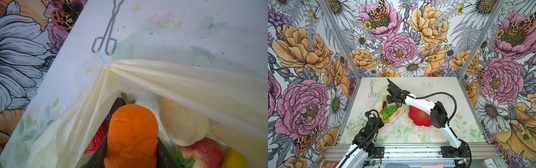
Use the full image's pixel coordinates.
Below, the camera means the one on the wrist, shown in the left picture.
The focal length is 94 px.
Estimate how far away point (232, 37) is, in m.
0.19
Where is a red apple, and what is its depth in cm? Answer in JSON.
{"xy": [203, 149], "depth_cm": 13.3}
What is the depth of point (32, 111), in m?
0.30
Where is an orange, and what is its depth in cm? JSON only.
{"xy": [132, 126], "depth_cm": 7.8}
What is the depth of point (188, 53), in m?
0.21
